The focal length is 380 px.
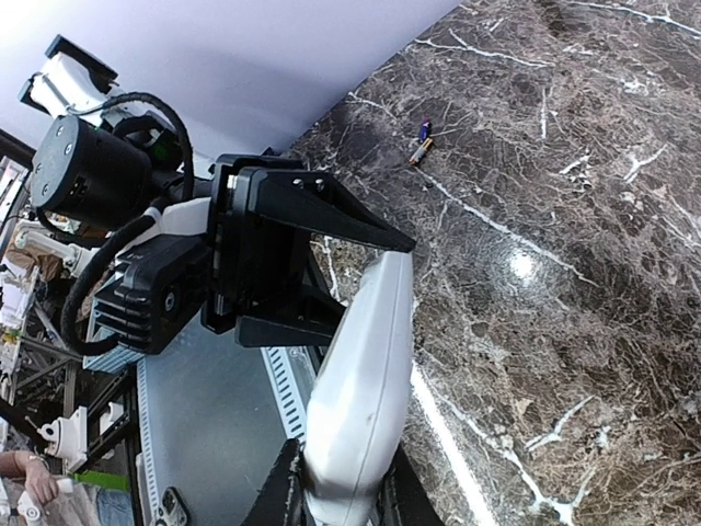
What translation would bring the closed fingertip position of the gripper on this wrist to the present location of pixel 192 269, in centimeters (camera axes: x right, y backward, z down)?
(-6.4, -5.8, -5.0)

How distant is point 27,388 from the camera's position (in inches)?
90.37

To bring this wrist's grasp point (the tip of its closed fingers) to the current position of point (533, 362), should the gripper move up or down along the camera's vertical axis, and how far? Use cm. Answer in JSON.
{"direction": "down", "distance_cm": 3.5}

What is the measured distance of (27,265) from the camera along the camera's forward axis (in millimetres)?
2529

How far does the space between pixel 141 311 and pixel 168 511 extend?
0.557m

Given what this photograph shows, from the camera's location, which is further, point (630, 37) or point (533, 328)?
point (630, 37)

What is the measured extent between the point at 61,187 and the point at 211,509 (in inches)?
18.76

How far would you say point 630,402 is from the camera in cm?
22.7

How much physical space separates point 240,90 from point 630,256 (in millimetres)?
642

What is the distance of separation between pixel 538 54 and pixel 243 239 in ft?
1.601

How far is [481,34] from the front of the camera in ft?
1.640

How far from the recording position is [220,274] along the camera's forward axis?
0.626 ft

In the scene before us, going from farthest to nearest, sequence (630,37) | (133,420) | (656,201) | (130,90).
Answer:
(133,420), (130,90), (630,37), (656,201)

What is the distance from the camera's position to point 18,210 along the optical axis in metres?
0.657

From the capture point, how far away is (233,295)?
190mm

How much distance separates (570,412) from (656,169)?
0.252 m

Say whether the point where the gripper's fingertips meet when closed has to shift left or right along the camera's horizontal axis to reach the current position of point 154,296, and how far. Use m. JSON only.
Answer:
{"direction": "left", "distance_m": 0.065}

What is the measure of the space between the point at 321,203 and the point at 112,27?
589mm

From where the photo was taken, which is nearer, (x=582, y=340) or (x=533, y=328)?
(x=582, y=340)

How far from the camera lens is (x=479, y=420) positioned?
301mm

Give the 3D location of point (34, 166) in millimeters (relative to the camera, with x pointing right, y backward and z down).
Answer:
(-189, -173, -60)

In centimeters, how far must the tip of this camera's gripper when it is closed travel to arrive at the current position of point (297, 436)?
35.1

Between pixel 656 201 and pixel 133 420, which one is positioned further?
pixel 133 420

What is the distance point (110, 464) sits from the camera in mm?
664

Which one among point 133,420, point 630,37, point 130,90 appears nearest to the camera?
point 630,37

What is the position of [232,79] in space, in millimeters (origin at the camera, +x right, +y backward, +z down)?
(-192, -598, -330)

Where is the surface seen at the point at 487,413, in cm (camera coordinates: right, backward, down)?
(13.2, -30.0, 13.4)
